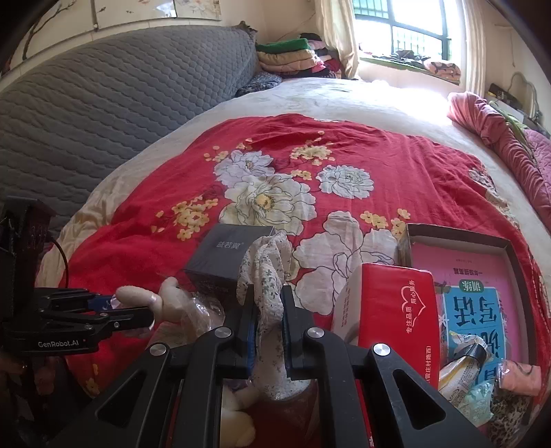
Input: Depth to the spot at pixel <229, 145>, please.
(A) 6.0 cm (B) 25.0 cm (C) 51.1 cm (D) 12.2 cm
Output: (C) 51.1 cm
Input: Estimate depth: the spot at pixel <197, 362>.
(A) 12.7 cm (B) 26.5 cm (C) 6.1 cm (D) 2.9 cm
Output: (C) 6.1 cm
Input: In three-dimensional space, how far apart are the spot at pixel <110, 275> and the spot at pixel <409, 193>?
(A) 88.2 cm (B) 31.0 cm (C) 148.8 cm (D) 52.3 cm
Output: (D) 52.3 cm
